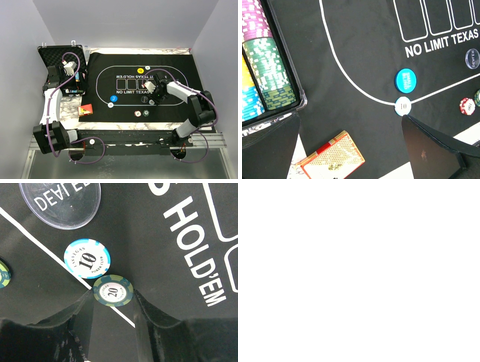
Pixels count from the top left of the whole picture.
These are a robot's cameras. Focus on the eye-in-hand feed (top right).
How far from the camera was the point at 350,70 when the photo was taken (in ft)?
1.05

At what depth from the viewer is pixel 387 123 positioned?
35.1 cm

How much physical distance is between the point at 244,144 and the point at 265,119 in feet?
0.55

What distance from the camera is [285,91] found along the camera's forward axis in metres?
0.23

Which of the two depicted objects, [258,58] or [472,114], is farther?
[472,114]

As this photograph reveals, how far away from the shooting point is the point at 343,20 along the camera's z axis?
12.38 inches

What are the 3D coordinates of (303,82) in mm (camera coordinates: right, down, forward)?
(-95, -11, 286)

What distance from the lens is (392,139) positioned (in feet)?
1.17

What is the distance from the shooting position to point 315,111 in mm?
294

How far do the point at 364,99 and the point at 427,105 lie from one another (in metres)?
0.16

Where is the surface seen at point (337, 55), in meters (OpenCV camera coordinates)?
(-0.041, -0.060, 0.310)

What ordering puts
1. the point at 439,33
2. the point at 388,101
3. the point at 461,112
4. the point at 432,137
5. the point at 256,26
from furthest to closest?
1. the point at 461,112
2. the point at 439,33
3. the point at 388,101
4. the point at 256,26
5. the point at 432,137

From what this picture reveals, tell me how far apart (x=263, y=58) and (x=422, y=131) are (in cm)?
21.1

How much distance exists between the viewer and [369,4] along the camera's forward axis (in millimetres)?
335

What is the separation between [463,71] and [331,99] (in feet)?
1.12

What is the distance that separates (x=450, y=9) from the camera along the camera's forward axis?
0.42 meters

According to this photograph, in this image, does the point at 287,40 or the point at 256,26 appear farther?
the point at 287,40

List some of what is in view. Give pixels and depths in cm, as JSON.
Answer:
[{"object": "red-orange card box", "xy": [332, 164], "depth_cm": 28.4}, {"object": "blue disc", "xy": [405, 80], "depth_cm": 36.2}, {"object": "open case", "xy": [280, 109], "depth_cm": 23.8}]
